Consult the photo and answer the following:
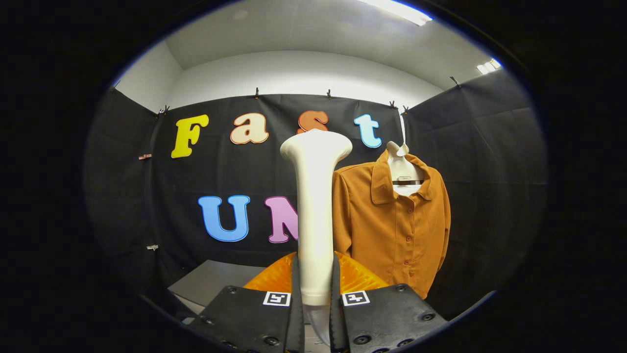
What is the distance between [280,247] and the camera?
0.835m

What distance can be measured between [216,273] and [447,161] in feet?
4.469

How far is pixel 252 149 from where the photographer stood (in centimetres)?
85.4

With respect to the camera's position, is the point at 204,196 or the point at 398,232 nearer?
the point at 398,232

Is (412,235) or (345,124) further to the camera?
(345,124)

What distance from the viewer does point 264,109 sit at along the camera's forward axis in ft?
2.950

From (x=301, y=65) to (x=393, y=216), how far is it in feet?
4.894

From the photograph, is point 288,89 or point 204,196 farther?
point 288,89

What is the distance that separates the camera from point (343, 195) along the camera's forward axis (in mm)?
404

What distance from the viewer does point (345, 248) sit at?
36.6 cm

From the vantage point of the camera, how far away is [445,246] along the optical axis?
1.355 feet

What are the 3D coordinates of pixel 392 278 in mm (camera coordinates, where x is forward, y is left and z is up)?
(363, -229, -333)

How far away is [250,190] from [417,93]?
2137mm

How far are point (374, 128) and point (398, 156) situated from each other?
77.5cm

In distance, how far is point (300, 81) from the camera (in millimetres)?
1016

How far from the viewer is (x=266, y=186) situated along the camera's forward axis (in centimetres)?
85.7

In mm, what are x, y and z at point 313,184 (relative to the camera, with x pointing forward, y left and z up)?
(142, 3, -1)

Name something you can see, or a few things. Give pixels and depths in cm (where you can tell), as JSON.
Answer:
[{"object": "white hanger", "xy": [402, 169]}, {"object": "steamer", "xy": [314, 215], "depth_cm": 13.1}, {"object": "shirt", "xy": [397, 225], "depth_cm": 39.1}, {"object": "grey table", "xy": [215, 282], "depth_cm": 33.4}]
